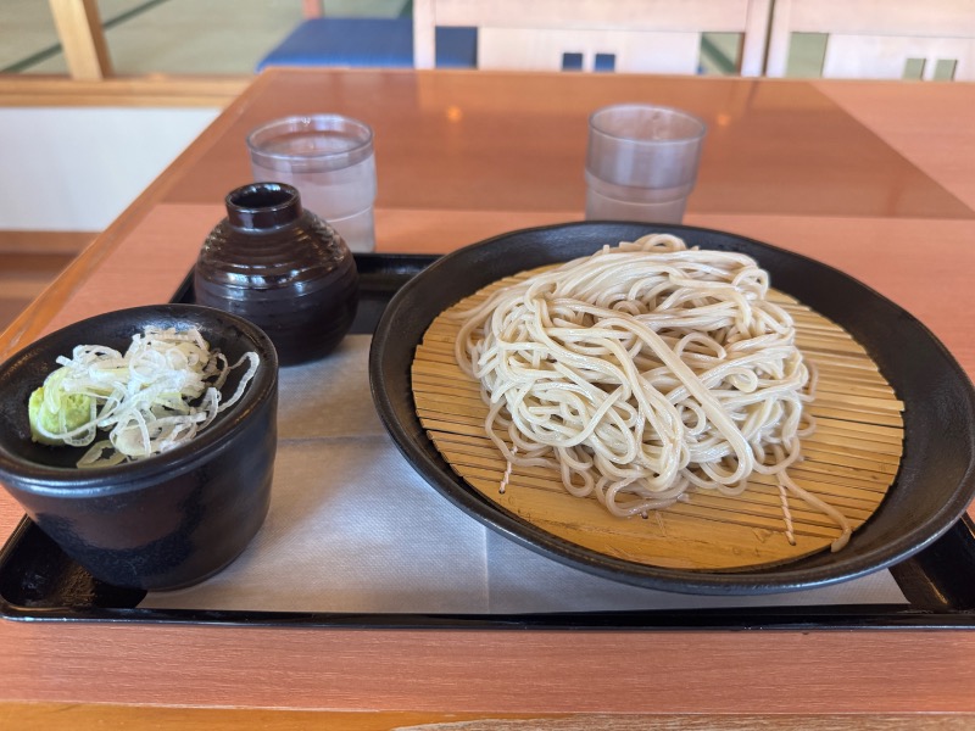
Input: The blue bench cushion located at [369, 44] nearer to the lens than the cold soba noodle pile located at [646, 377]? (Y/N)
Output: N
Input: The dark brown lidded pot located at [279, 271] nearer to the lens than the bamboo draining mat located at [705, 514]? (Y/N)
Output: N
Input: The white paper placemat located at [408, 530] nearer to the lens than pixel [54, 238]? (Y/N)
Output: Y
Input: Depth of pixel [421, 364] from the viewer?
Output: 0.471 meters
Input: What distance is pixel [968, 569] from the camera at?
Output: 0.397 meters
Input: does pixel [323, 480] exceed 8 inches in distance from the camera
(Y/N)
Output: Y
